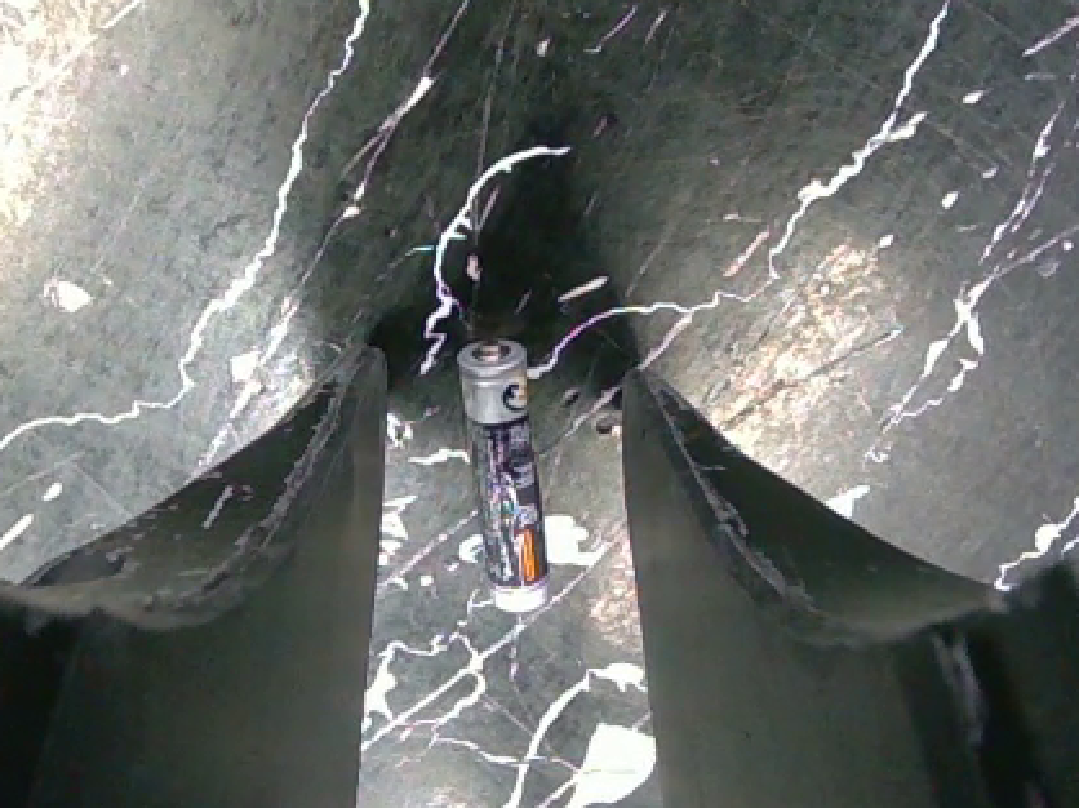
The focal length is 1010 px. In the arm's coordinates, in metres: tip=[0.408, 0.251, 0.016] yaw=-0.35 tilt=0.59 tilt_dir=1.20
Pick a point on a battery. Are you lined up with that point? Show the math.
Battery: at (494, 365)
Going straight down, the gripper lands at: (516, 398)
Error right in the image ≈ -0.003 m
Error up in the image ≈ 0.008 m
Image right, in the arm's axes = (cos(yaw), sin(yaw)) = (cos(-0.35), sin(-0.35)) = (0.939, -0.343)
Image up, in the arm's axes = (-sin(yaw), cos(yaw)) = (0.343, 0.939)
Move = error right × image right + error up × image up = -0.003 × (0.939, -0.343) + 0.008 × (0.343, 0.939) = (0.000, 0.009) m
Target = tip + move = (0.408, 0.251) + (0.000, 0.009) = (0.408, 0.260) m
Distance to move = √(0.000² + 0.009²) = 0.009 m
Lined up (within 0.02 m)? 0.009 < 0.02, so yes
